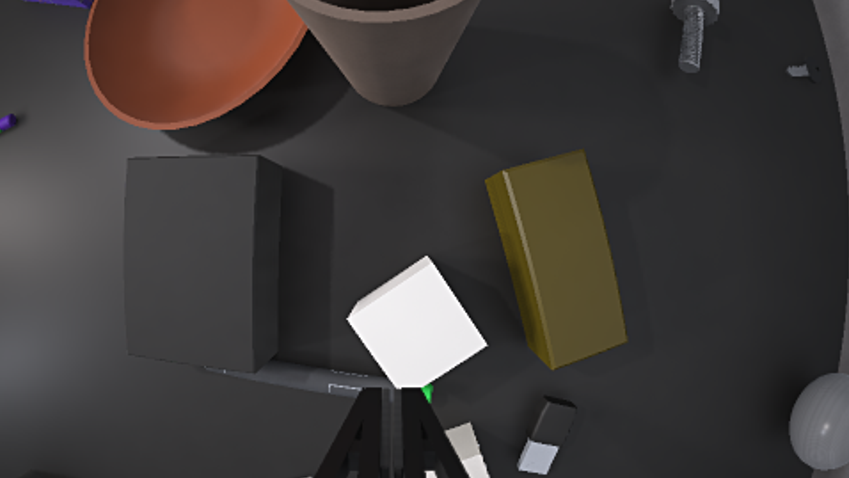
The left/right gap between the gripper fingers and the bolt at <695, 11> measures 16.4 centimetres right.
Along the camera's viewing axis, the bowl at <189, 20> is 19.8 centimetres out.
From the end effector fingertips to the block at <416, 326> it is 7.2 centimetres.
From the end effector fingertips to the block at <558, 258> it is 9.7 centimetres.
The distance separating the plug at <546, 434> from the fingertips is 13.8 centimetres.
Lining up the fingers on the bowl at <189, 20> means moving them 10.8 centimetres left and 12.6 centimetres up.
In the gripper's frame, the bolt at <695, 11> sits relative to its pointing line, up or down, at 13.7 centimetres up.
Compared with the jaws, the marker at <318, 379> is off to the left.
